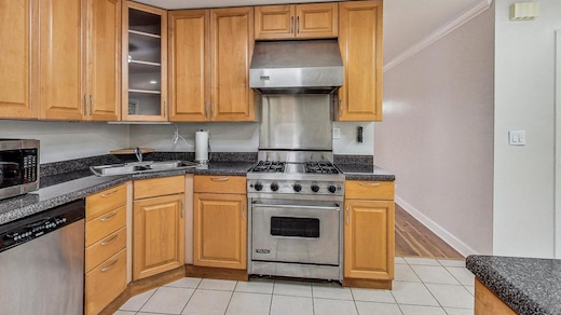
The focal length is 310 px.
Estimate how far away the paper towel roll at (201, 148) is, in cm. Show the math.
Opposite edges: (202, 129), (201, 163)
Physical size ≈ 32.5 cm
Apparent size = √((202 − 201)² + (163 − 129)²) = 34 px
Depth = focal length × physical size / apparent size = 310 × 32.5 / 34 = 296.3 cm
